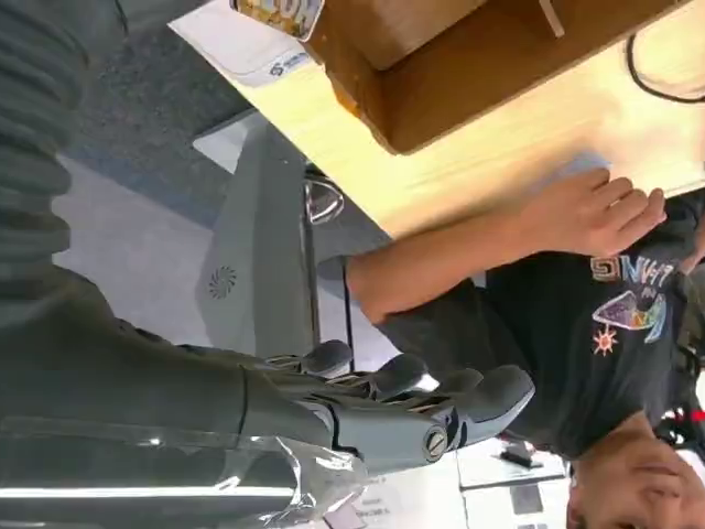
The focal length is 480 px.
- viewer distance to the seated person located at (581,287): 0.650 m
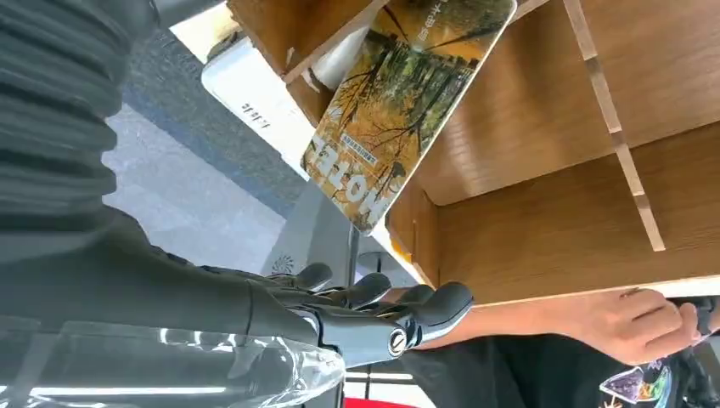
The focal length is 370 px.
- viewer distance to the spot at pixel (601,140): 0.186 m
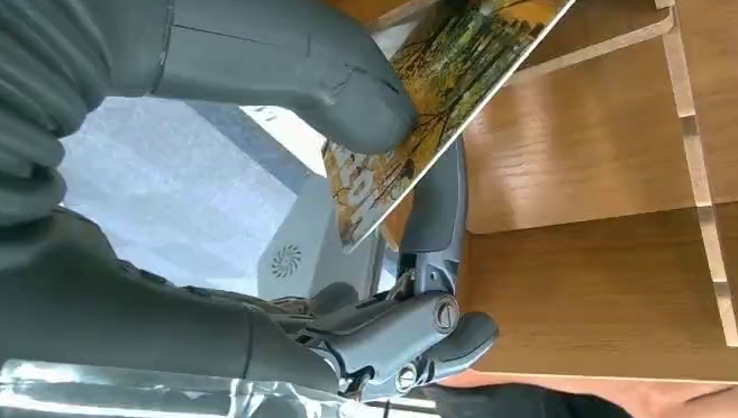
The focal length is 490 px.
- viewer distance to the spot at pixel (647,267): 0.192 m
